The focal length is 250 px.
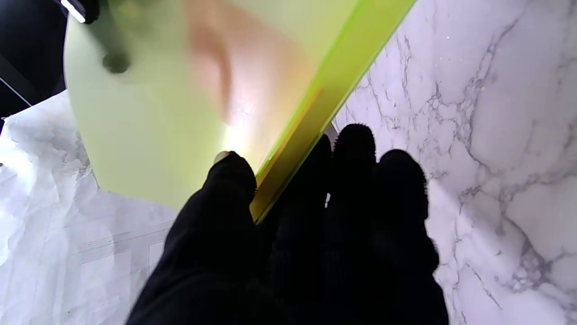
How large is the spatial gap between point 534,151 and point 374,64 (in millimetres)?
232

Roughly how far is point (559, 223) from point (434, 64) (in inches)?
6.55

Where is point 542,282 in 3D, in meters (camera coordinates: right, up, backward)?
(0.210, -0.089, -0.195)

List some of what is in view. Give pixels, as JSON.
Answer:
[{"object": "bar", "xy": [311, 121]}]

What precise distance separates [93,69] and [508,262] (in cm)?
37.7

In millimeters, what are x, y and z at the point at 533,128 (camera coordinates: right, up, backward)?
(176, 31, -170)

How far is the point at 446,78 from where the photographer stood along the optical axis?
23.3cm

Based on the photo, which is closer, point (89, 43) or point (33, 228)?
point (89, 43)

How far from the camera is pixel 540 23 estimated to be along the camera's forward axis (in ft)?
0.48

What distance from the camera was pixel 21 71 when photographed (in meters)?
2.46

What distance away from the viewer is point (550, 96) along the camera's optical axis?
6.08 inches

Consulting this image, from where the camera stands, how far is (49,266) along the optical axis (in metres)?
0.59

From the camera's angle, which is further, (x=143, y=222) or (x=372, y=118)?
(x=143, y=222)

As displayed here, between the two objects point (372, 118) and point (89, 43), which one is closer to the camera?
point (89, 43)

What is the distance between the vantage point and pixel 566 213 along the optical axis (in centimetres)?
16.4

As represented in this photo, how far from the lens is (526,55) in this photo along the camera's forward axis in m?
0.16

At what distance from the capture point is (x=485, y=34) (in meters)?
0.18

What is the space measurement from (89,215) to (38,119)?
1.615 feet
